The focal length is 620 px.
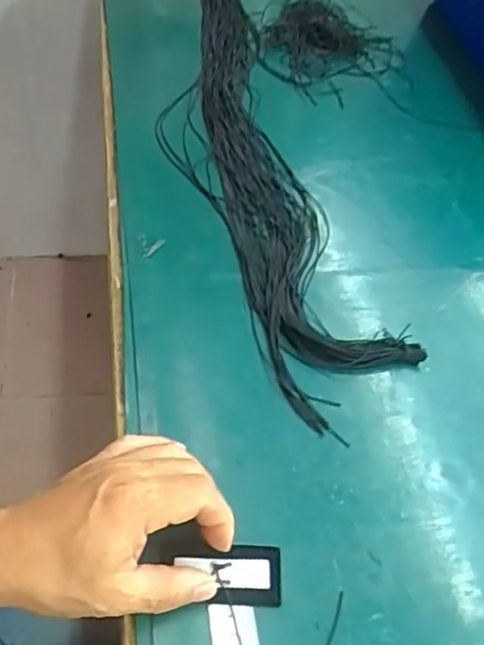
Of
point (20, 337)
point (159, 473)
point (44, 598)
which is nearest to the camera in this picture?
point (44, 598)

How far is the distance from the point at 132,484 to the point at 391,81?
0.62 m

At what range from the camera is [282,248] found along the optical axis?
554mm

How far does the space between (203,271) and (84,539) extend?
0.28 meters

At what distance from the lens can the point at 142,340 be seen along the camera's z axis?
0.48 m

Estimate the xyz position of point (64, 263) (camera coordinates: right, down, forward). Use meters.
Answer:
(-0.455, -0.152, 1.588)

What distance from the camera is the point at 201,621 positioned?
0.35m

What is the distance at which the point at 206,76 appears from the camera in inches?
28.76

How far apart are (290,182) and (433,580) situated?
0.38 meters

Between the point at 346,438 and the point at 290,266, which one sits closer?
the point at 346,438

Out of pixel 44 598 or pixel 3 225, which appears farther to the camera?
pixel 3 225

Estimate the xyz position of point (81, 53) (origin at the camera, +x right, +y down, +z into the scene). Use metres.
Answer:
(-0.317, -0.528, 1.239)

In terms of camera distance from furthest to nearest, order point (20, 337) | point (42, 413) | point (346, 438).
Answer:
point (20, 337) > point (42, 413) > point (346, 438)

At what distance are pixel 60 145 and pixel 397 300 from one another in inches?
40.72

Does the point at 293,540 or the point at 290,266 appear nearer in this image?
the point at 293,540

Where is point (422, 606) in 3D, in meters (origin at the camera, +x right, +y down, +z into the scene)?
(0.107, 0.169, 0.370)

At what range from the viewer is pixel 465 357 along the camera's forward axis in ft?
1.66

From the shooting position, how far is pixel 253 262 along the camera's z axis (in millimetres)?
537

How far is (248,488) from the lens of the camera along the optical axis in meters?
0.41

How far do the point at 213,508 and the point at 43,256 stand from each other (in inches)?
53.65

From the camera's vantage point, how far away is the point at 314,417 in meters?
0.45

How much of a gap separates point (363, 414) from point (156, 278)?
0.20 m

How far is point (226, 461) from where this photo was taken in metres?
0.42
